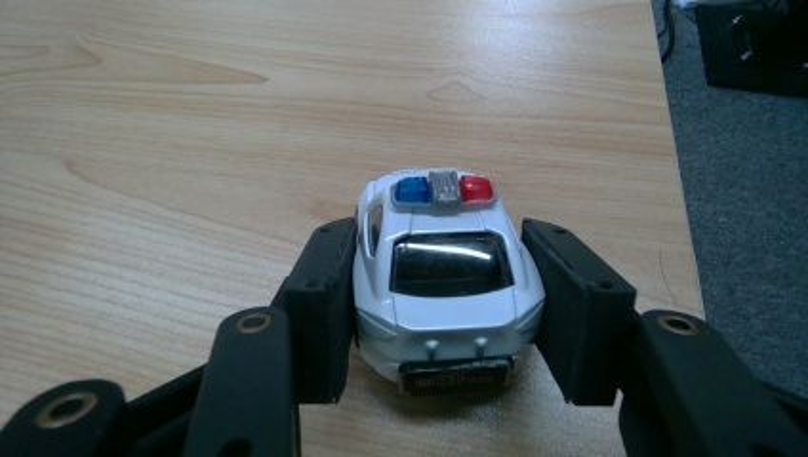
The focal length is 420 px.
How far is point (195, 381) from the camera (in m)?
0.064
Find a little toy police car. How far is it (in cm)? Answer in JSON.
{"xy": [446, 280], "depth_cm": 8.0}
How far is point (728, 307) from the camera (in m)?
0.771
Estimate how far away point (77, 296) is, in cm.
12.1
